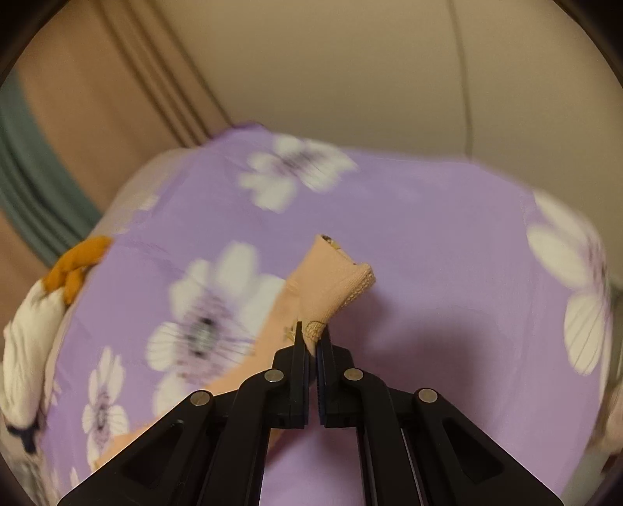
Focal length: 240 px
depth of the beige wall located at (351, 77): 618mm
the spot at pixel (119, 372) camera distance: 265mm
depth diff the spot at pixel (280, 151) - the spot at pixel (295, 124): -526mm
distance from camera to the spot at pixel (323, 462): 127mm
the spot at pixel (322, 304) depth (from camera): 109mm
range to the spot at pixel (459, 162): 228mm
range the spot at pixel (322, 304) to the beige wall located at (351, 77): 842mm
